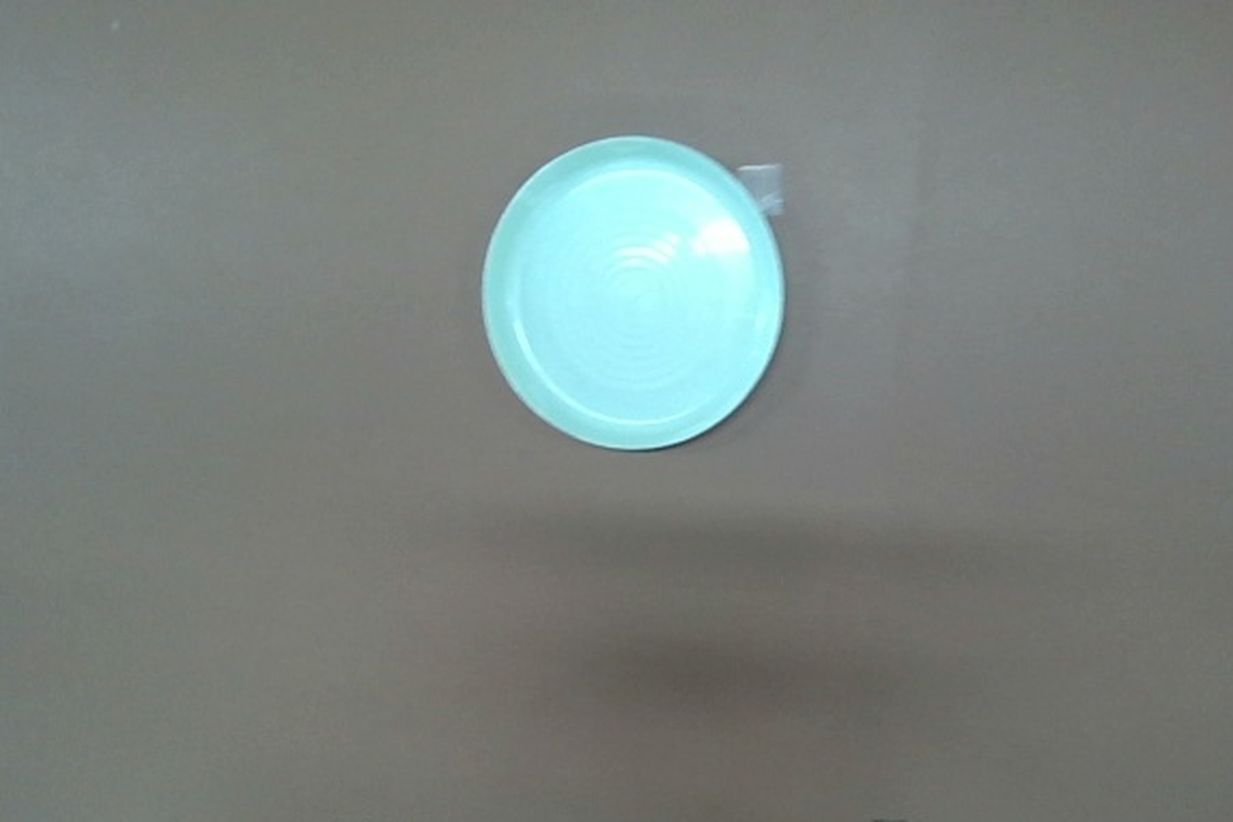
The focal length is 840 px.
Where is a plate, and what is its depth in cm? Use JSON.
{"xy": [635, 291], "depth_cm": 52.0}
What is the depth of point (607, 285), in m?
0.522
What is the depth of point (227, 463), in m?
0.580
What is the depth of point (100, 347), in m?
0.575
